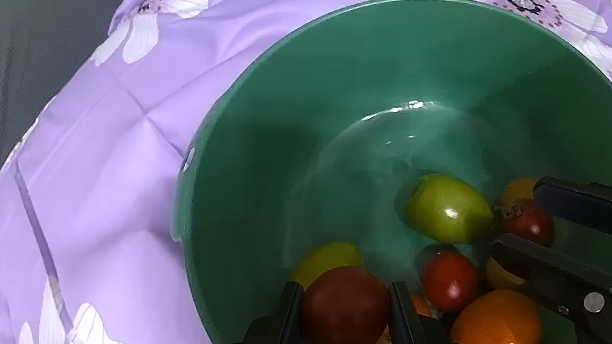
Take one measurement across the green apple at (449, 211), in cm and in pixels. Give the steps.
Actual span: about 3.1 cm
Edge pixels: (435, 239), (466, 183)
Span in the image = sqrt((466 - 435)^2 + (239 - 183)^2) = 64 px
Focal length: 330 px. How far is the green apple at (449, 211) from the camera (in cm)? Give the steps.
Depth = focal length * actual span / span in the image = 330 * 3.1 / 64 = 16.0 cm
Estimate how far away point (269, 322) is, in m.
0.09
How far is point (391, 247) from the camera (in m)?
0.17
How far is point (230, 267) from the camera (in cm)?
12.8
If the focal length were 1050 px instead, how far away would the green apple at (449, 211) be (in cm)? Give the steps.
Depth = focal length * actual span / span in the image = 1050 * 3.1 / 64 = 50.9 cm
